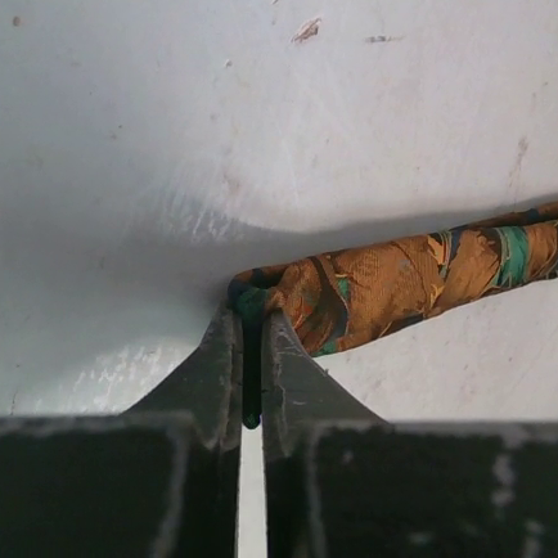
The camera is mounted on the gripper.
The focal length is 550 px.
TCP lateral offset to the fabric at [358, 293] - 32 mm right
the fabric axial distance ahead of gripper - 19 mm
